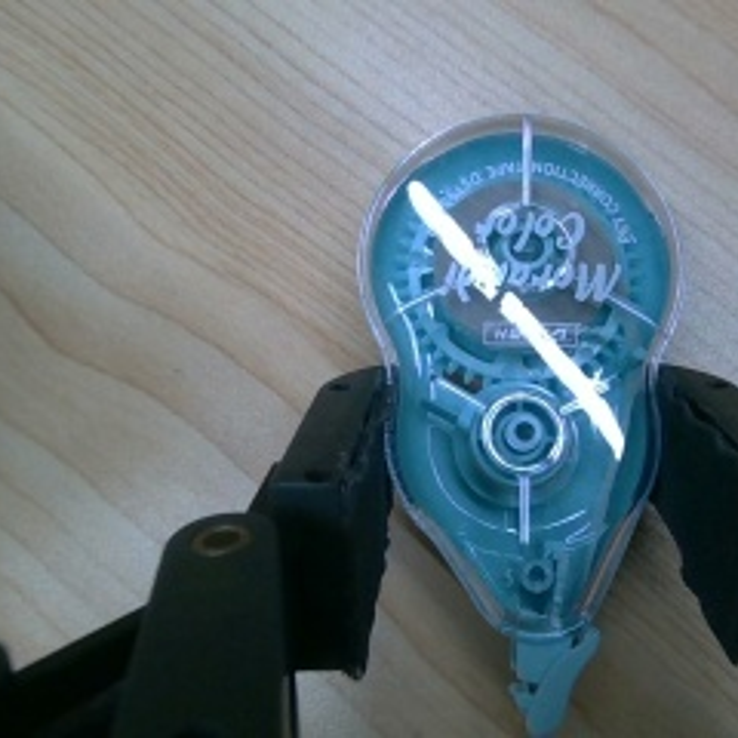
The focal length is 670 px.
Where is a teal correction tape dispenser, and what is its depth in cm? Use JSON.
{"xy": [521, 272], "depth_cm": 9.1}
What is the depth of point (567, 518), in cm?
8.5
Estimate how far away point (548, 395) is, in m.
0.088
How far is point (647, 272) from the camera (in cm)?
9.1
